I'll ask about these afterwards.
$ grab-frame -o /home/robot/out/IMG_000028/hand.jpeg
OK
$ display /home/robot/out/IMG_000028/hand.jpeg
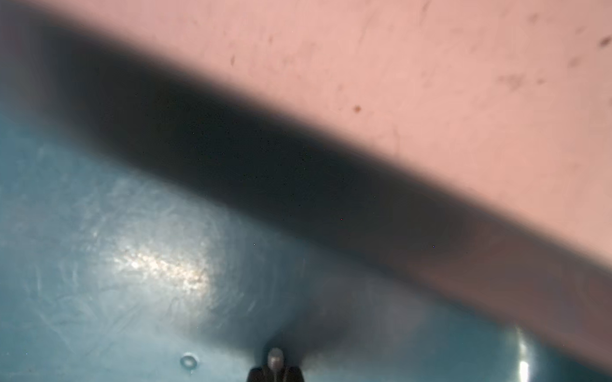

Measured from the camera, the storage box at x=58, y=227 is 3.2 in away.
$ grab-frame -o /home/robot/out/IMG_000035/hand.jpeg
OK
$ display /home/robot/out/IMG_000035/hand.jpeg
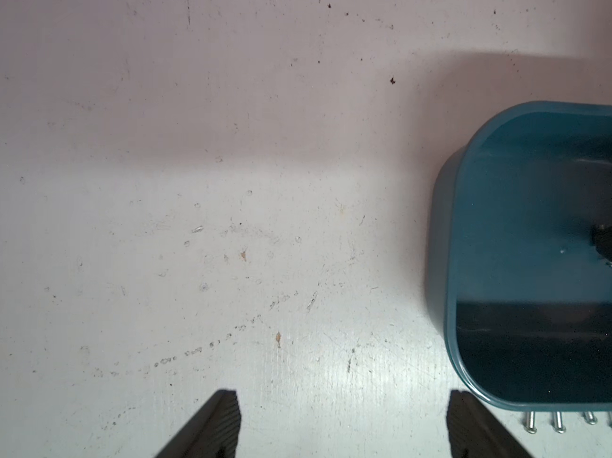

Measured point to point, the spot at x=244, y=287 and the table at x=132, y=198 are 3.7 in apart.
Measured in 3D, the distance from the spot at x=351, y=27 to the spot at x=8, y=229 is 10.4 in.
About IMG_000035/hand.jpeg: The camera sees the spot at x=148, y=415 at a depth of 9.4 in.
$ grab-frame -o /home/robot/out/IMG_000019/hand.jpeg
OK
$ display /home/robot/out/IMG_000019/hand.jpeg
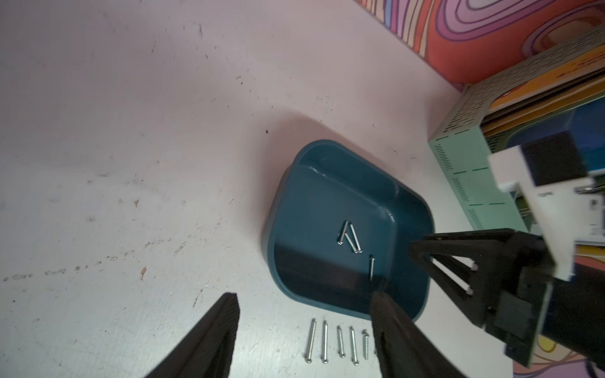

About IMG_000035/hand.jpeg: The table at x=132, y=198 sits 9.0 in from the camera.
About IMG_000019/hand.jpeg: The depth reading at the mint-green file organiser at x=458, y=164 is 16.8 in.
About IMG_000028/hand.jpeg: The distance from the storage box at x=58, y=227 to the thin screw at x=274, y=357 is 3.0 in.
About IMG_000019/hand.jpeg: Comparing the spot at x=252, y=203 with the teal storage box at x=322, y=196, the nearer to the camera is the spot at x=252, y=203.
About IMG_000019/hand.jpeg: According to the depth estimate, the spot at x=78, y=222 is 7.3 in from the camera.
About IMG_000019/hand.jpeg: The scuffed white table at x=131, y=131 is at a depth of 8.3 in.
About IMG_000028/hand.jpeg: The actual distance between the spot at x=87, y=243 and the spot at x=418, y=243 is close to 3.9 in.
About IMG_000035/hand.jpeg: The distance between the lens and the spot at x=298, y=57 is 8.7 in.
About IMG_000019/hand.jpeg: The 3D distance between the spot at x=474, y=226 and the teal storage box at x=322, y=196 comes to 16.2 in.
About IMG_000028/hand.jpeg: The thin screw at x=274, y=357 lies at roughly 3.7 in from the camera.
